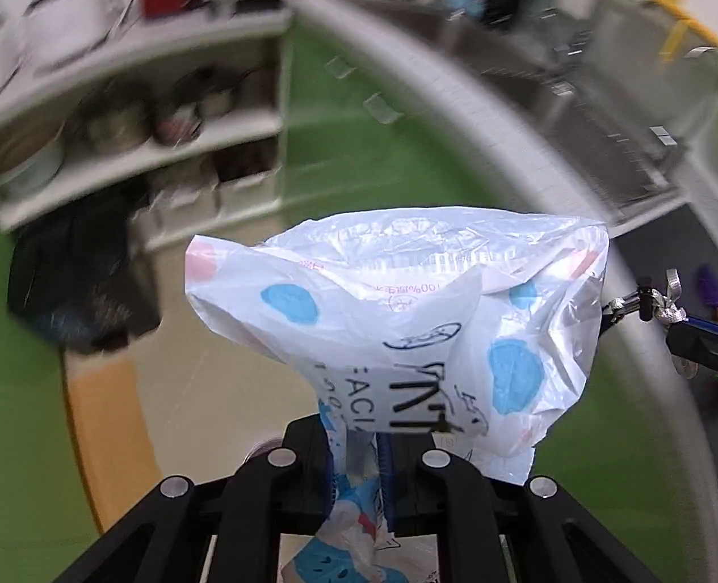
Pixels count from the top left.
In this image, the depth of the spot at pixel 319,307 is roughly 7.7 cm.
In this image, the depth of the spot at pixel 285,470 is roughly 7.3 cm.
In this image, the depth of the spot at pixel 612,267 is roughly 24.9 cm.
